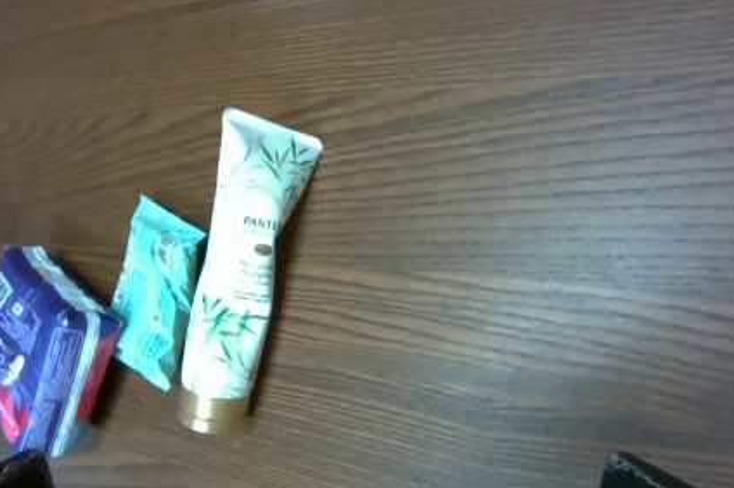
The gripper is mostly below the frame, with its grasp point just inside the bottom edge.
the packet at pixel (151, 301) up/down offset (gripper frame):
Down 123 millimeters
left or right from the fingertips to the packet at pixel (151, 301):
Left
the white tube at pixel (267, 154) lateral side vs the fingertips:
Left
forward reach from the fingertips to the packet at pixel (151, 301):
306 millimeters
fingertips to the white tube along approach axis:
294 millimeters
